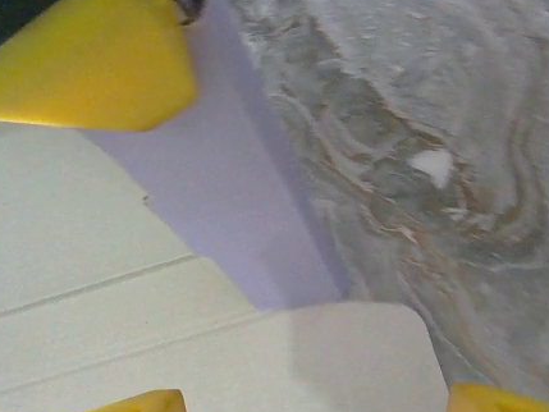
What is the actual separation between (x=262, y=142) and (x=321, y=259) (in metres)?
0.064

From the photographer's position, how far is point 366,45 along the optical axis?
278mm

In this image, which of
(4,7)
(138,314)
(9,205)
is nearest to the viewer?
(4,7)

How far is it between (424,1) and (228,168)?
0.215 metres

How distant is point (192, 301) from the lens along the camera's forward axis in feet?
0.735

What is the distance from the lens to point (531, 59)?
0.241 meters

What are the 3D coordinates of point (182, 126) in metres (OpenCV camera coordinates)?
(-0.020, -0.018, 0.113)

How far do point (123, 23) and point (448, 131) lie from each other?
19.0 cm

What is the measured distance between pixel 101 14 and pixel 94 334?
18.8 cm

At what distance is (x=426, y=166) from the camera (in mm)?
226

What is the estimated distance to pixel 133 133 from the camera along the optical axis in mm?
113

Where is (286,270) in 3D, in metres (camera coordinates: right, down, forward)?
(0.004, 0.023, 0.177)

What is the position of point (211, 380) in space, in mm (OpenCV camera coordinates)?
(-25, 71, 202)

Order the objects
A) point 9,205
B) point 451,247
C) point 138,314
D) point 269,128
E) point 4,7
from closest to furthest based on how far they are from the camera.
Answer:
1. point 4,7
2. point 269,128
3. point 9,205
4. point 451,247
5. point 138,314

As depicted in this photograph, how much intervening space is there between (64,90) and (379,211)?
0.534 feet

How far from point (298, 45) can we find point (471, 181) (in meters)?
0.134

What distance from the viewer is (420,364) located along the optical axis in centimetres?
18.2

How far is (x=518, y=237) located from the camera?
197mm

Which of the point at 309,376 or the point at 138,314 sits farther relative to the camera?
the point at 138,314

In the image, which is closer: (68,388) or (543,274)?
(543,274)

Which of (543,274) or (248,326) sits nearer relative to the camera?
(543,274)

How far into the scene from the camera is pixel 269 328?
207 millimetres

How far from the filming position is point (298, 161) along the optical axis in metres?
0.249
